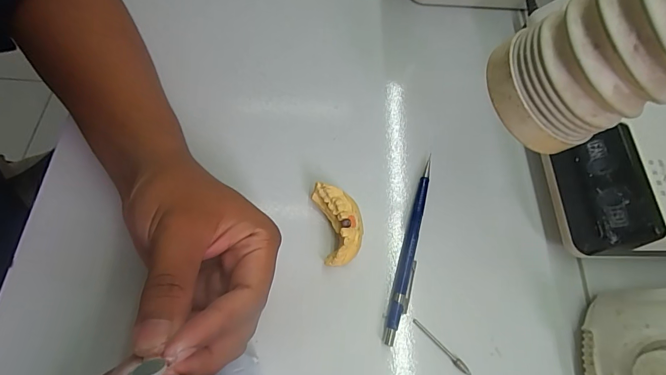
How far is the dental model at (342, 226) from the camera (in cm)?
25.9
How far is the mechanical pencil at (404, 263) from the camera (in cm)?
25.9
